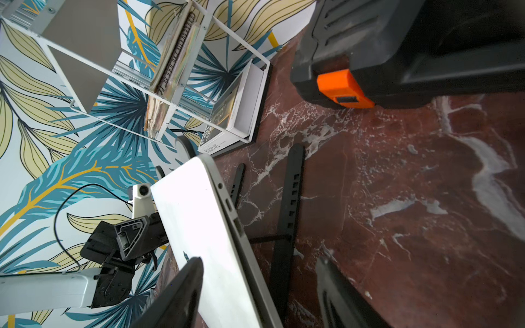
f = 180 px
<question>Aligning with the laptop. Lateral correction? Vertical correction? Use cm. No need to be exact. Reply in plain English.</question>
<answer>Needs 3 cm left and 8 cm down to point at the laptop.</answer>
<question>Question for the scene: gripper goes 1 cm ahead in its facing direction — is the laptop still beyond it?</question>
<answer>yes</answer>
